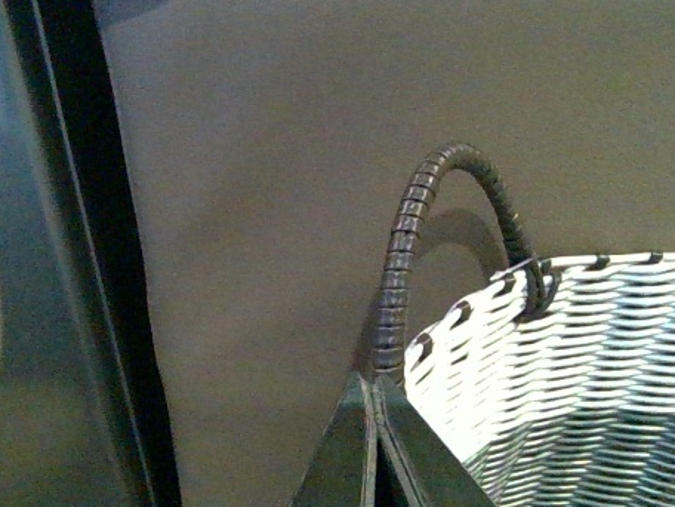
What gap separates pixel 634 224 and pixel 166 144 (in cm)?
25.7

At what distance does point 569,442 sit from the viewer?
41.0 centimetres

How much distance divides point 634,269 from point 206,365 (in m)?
0.260

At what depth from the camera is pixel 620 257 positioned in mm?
331

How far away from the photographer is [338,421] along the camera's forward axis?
0.087 meters

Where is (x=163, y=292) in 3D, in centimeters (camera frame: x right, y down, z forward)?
(-10.5, 2.4, 34.9)

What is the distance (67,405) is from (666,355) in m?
0.374

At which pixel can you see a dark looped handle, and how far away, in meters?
(418, 229), 0.216 meters

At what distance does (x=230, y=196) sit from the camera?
316 mm

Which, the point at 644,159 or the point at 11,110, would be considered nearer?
the point at 11,110

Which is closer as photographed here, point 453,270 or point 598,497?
point 453,270

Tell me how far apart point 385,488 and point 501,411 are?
11.54 inches

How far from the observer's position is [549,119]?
30.1cm

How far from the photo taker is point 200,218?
32.2cm

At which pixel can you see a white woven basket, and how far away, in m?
(629,383), 0.382 m

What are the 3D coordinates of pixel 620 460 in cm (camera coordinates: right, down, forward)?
(19.8, 14.5, 42.0)

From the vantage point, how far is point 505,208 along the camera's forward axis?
0.963 ft

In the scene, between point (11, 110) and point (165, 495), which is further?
point (165, 495)

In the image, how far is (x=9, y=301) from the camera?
319 millimetres
